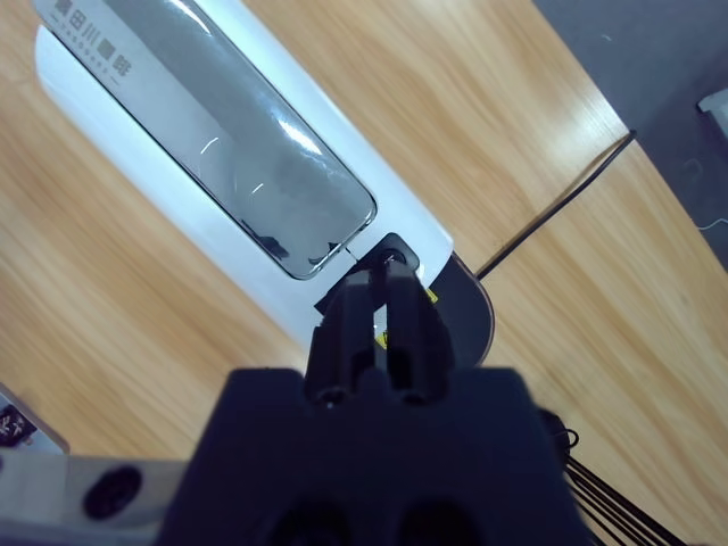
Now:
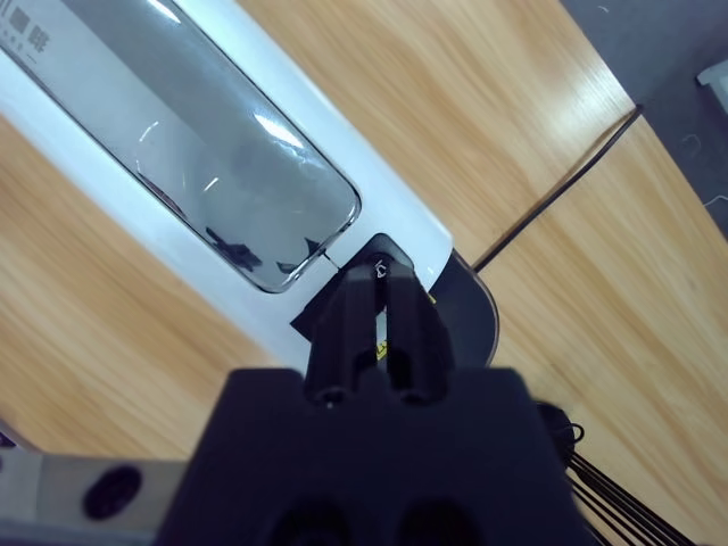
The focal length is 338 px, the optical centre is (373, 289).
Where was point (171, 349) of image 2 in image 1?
[189, 344]
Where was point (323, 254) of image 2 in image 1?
[344, 247]
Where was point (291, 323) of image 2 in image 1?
[315, 306]
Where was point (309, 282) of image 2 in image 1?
[332, 271]
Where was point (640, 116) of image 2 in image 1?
[634, 141]
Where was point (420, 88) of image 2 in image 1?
[428, 111]
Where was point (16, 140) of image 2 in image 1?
[58, 145]
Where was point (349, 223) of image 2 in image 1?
[367, 224]
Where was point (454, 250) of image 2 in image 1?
[454, 253]
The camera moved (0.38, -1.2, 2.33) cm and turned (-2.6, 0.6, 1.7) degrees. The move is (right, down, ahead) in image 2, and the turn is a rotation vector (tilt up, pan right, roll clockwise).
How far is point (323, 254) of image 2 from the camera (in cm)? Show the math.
Match in image 1: (344, 247)
Lens distortion: small
With the camera's turn undone = (344, 247) rotated by (2.6, -0.6, -1.7) degrees = (339, 232)
Parallax in y = 232 - 254 = -22 px
Pixels from centre = 232 - 289 = -57 px
Depth = (focal length · move down - pixels from centre · move ahead) / parallax = (338 · (-1.2) - (-57) · 2.33) / (-22) = (-405.6 - (-132.81)) / (-22) = -272.79 / (-22) = 12.4 cm
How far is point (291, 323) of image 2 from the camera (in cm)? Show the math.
Match in image 1: (315, 306)
Lens distortion: small
With the camera's turn undone = (315, 306) rotated by (2.6, -0.6, -1.7) degrees = (312, 292)
Parallax in y = 292 - 323 = -31 px
Pixels from centre = 292 - 289 = 3 px
Depth = (focal length · move down - pixels from centre · move ahead) / parallax = (338 · (-1.2) - 3 · 2.33) / (-31) = (-405.6 - 6.99) / (-31) = -412.59 / (-31) = 13.3 cm
